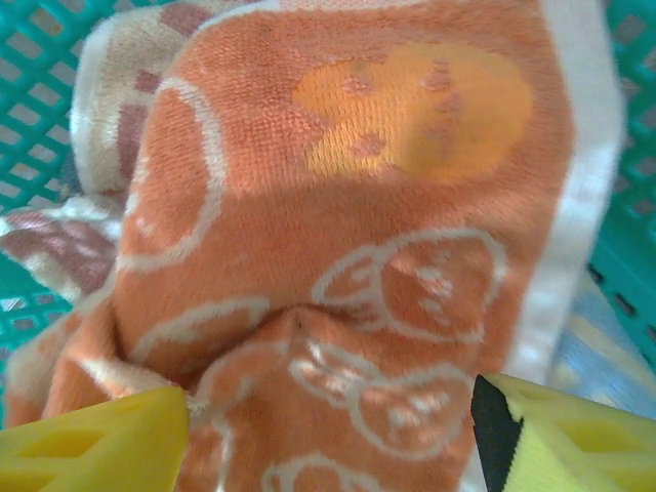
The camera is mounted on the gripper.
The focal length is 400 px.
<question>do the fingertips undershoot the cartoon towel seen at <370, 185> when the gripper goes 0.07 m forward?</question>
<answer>No</answer>
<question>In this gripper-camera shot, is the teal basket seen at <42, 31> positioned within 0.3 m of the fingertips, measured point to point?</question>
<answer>Yes</answer>
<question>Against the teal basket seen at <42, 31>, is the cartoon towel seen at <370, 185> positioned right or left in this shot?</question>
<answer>Right</answer>
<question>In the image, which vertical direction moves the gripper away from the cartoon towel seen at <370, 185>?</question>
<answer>Down</answer>
